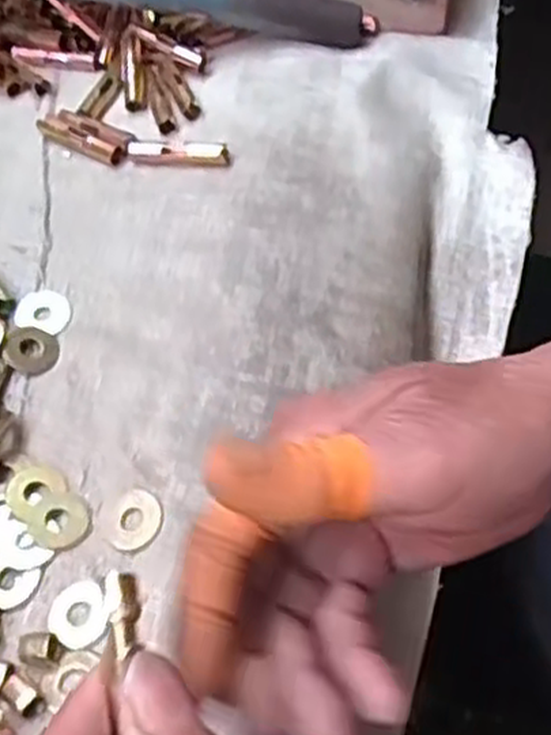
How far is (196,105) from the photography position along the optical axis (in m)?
0.448

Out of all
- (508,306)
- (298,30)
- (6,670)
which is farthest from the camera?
(298,30)

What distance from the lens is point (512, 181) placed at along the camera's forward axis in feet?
1.410

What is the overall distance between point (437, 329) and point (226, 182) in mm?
117

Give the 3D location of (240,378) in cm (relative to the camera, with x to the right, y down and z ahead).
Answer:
(-1.4, 0.4, 35.9)

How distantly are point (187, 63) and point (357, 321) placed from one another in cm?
18.2

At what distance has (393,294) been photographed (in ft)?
1.276

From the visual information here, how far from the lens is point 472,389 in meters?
0.260

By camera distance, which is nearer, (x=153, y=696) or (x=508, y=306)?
(x=153, y=696)

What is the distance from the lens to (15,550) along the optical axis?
1.072 ft

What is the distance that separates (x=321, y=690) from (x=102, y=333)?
177 mm

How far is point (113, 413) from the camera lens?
354 mm

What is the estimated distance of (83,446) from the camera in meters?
0.347

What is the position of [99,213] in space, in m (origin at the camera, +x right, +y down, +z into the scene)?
(-0.079, -0.070, 0.415)

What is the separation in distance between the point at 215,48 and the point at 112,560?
0.921ft

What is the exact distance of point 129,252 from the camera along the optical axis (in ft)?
1.313

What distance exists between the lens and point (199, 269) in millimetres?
389

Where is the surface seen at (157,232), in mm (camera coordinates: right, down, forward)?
(-52, -60, 404)

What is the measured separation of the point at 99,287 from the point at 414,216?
0.477ft

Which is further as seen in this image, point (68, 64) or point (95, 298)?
point (68, 64)

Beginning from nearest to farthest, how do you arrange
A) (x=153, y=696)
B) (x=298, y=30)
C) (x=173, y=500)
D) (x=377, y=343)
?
(x=153, y=696) → (x=173, y=500) → (x=377, y=343) → (x=298, y=30)

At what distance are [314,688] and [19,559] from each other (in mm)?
121

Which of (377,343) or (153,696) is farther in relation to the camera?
(377,343)
